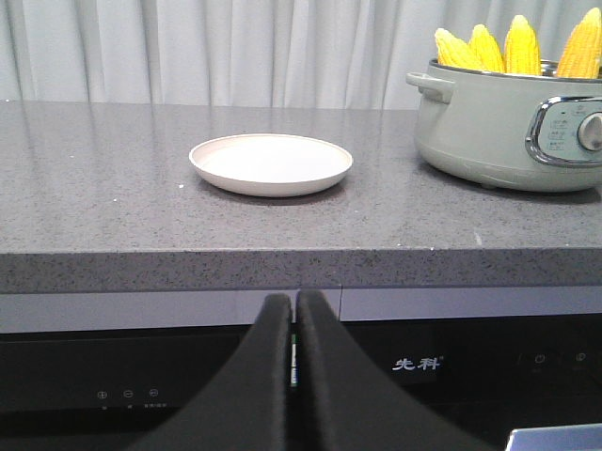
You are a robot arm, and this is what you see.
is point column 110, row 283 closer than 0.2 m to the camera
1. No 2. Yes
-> 1
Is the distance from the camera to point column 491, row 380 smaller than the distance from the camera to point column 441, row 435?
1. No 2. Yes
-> 1
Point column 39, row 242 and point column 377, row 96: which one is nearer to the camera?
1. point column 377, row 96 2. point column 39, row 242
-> 2
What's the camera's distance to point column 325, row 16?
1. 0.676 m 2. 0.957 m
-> 2
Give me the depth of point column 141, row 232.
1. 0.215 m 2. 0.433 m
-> 2
